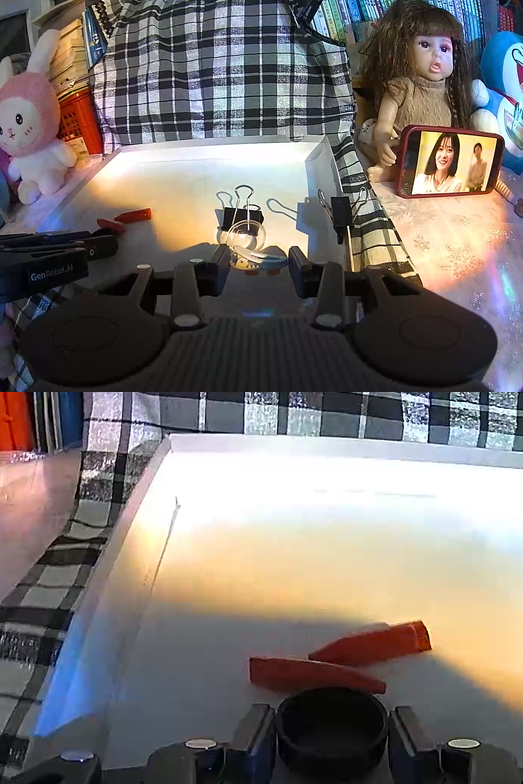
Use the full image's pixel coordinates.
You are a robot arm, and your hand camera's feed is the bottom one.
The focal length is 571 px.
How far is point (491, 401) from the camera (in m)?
0.308
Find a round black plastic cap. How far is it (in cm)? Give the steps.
Position in the image: (331, 726)
Endpoints: (331, 688), (331, 781)
Span in the image = 781 - 688 = 93 px
Physical span ≈ 2.8 cm
Depth = focal length · physical span / span in the image = 571 · 2.8 / 93 = 17.2 cm
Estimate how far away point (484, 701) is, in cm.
19.3
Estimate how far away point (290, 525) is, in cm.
26.6
